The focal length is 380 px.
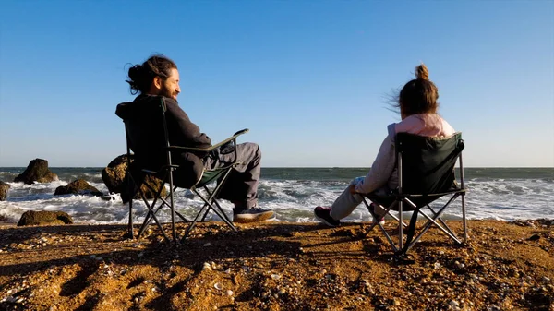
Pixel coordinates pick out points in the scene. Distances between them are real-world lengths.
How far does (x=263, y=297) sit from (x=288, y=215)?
19.8 ft

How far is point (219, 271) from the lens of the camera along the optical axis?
8.75 ft

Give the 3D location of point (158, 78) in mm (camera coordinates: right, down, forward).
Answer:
(-1074, -694, 3463)

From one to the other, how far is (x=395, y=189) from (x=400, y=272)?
66 centimetres

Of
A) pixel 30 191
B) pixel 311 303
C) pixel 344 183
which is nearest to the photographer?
pixel 311 303

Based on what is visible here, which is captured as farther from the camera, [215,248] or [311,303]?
[215,248]

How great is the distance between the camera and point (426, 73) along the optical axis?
301 cm

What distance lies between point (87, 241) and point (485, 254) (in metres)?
3.49

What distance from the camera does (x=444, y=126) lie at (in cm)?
288

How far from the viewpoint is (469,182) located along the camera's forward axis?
21.0 metres

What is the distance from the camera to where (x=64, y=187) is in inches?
563

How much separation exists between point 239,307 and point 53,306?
3.47 feet

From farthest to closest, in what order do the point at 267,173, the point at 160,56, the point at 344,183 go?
the point at 267,173, the point at 344,183, the point at 160,56

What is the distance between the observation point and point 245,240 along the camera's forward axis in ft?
11.6

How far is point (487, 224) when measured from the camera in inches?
173

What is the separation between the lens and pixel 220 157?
3670mm

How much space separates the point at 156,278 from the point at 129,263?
1.31ft

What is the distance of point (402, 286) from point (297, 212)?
6.33 metres

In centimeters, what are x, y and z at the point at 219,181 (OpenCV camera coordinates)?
(-59, 27, 393)

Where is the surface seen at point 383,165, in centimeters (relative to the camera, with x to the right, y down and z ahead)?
(83, 8, 297)

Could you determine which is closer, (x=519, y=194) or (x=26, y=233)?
(x=26, y=233)

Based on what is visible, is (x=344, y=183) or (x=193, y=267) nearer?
(x=193, y=267)

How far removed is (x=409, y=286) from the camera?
7.98 ft
